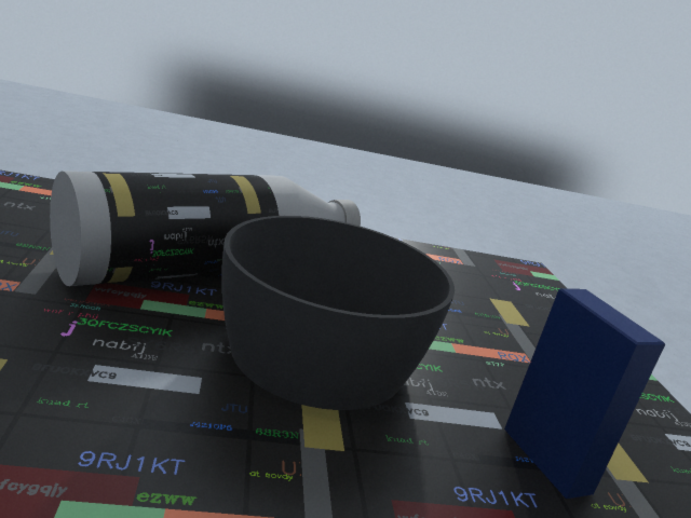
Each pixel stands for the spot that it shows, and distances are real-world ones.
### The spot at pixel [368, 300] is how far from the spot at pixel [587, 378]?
14.5 centimeters

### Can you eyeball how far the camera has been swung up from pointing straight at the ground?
68 degrees

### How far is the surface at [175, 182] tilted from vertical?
76 degrees

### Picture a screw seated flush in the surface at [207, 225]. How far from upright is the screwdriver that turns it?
67 degrees

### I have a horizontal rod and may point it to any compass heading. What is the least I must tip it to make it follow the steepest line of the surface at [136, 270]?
62 degrees

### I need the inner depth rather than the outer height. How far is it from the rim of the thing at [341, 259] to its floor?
5.5 centimeters

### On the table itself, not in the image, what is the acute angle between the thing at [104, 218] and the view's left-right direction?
37 degrees

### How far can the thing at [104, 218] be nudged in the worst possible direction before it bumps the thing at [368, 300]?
2.2 centimeters

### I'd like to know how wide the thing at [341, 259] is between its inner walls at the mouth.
11.5 centimeters

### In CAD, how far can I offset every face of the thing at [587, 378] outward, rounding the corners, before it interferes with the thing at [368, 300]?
4.4 centimeters

